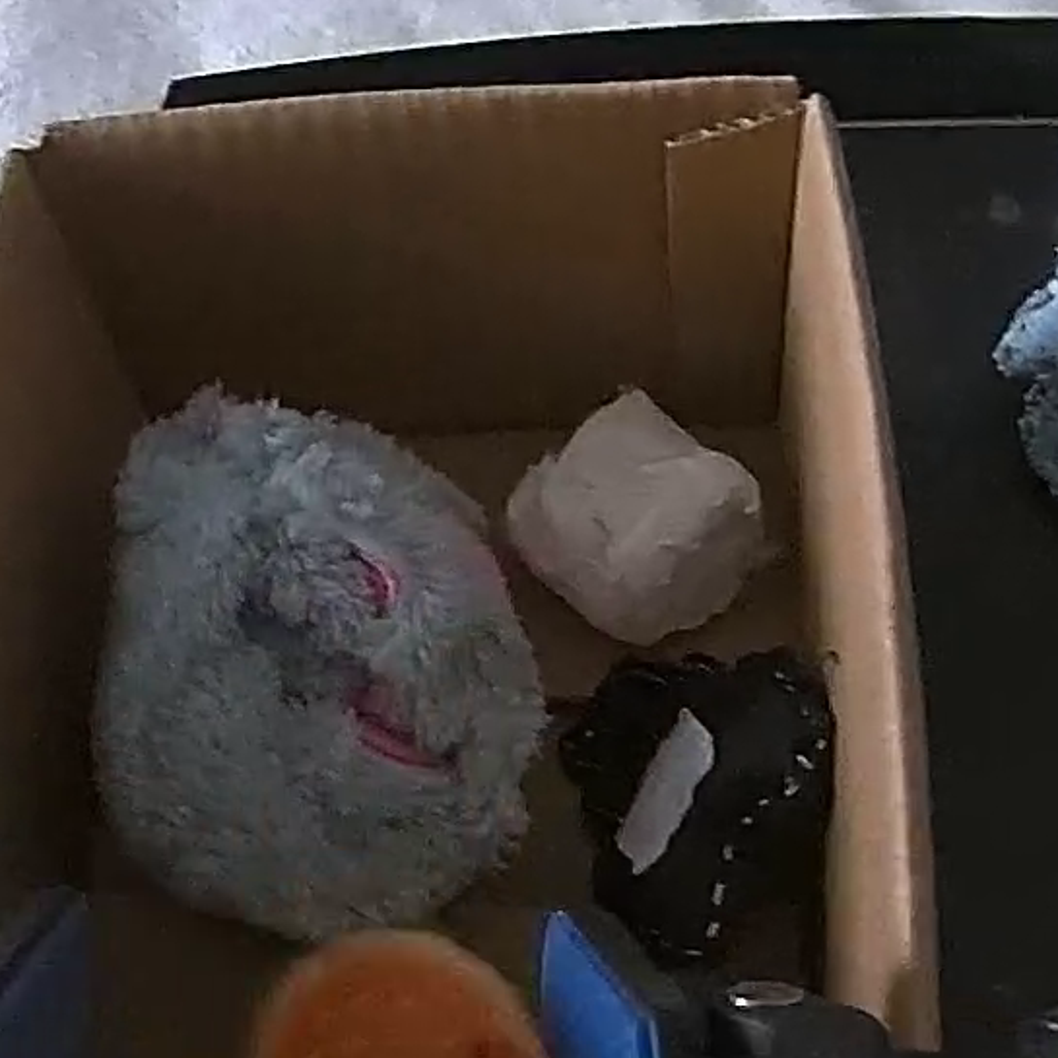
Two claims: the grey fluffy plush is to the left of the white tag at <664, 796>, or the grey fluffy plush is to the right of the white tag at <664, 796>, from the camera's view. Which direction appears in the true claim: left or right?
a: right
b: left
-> b: left
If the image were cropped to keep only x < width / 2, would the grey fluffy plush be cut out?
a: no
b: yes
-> a: no
